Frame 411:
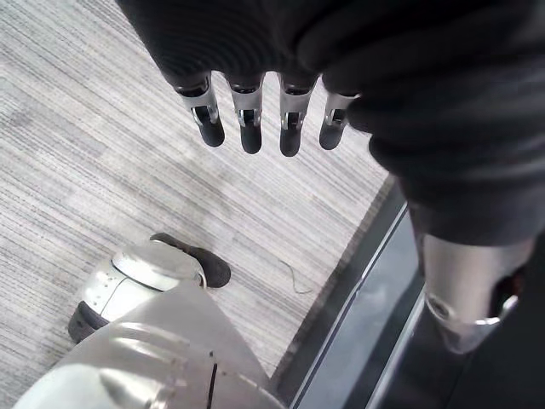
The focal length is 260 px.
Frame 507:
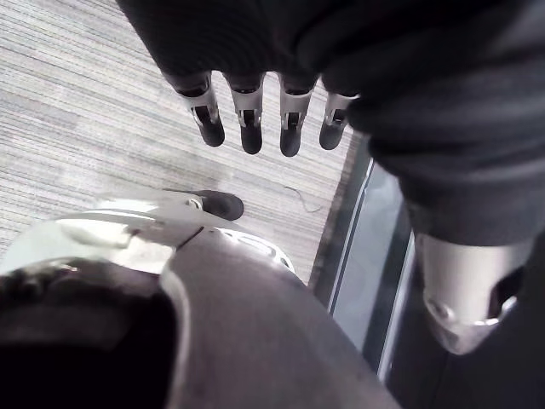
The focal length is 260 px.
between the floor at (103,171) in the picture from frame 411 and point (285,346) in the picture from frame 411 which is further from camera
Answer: Point (285,346) in the picture from frame 411 is the more distant one.
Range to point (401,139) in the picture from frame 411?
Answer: The camera is 60 mm from point (401,139) in the picture from frame 411.
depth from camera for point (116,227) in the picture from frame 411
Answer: It's about 523 mm away.
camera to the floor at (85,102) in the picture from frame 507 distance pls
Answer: Estimated at 496 mm.
